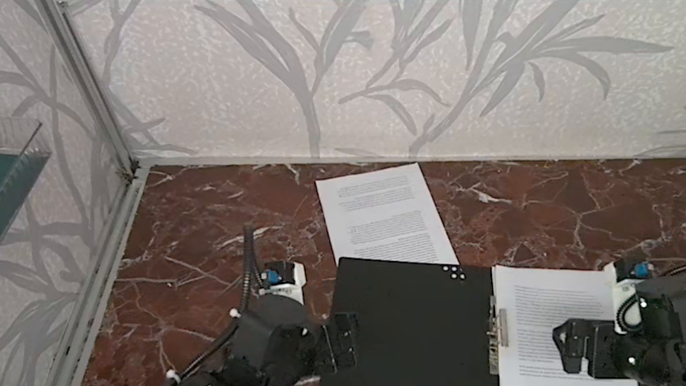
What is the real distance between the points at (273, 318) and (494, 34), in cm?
68.8
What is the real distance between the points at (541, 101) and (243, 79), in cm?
57.1
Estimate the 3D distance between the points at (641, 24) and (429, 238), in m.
0.526
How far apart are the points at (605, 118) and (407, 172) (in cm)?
41.1
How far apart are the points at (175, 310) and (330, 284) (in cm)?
26.3
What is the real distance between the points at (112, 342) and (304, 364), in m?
0.439
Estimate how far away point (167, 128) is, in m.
1.211
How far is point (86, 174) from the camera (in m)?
1.142
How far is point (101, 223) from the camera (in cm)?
119.8
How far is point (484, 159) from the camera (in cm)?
125.7
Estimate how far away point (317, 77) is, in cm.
112.5
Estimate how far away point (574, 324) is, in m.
0.731
